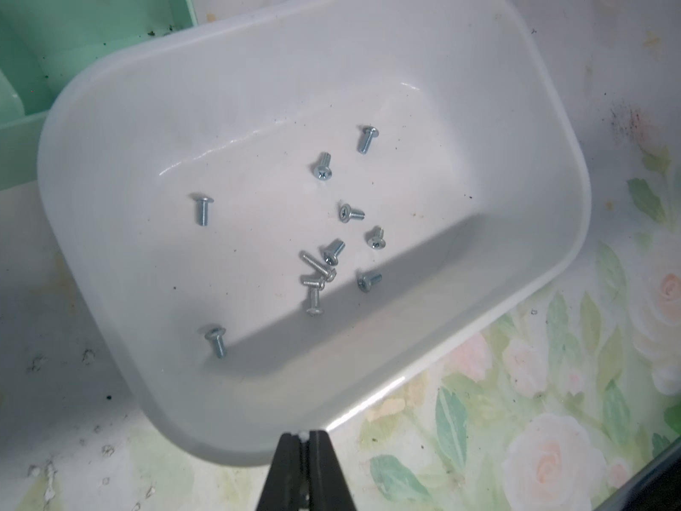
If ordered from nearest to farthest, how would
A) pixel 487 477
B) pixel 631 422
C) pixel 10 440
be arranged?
1. pixel 10 440
2. pixel 487 477
3. pixel 631 422

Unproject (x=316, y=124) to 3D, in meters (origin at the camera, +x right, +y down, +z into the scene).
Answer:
(-0.017, -0.081, 0.195)

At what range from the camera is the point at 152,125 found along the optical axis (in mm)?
132

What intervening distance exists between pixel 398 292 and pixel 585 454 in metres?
0.203

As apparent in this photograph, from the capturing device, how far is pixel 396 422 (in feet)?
0.634

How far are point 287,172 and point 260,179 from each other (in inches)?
0.73

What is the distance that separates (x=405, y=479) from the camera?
0.191 metres

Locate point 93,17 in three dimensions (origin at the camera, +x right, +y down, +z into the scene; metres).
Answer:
(-0.131, -0.118, 0.143)

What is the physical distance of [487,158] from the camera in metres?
0.208

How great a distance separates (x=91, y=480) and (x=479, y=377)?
251mm

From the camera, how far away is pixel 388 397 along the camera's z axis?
194mm

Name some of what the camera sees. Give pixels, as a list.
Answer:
- storage box (92, 198)

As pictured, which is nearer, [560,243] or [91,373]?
[91,373]

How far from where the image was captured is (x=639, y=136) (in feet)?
1.017

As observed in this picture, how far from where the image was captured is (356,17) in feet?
0.500

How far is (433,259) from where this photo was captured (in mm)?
214

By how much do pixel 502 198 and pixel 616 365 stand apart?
0.182 metres

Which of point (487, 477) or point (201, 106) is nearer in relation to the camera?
point (201, 106)
